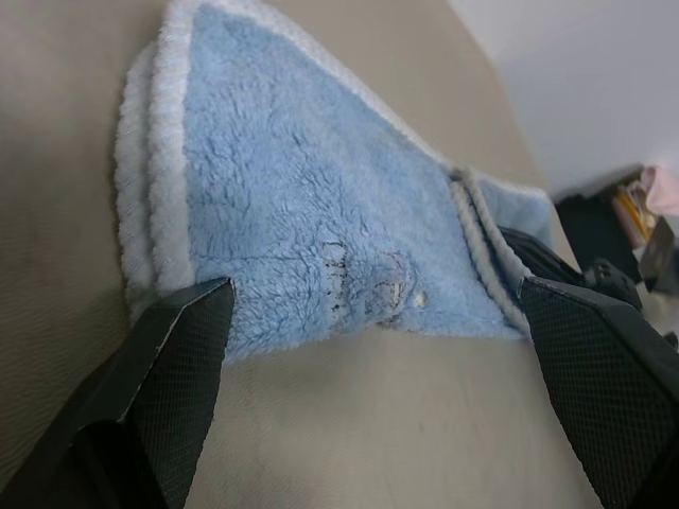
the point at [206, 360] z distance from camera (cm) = 8.2
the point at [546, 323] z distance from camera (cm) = 9.1
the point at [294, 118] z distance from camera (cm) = 12.9
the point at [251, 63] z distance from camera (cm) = 12.3
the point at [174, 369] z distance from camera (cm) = 6.8
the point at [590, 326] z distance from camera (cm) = 7.4
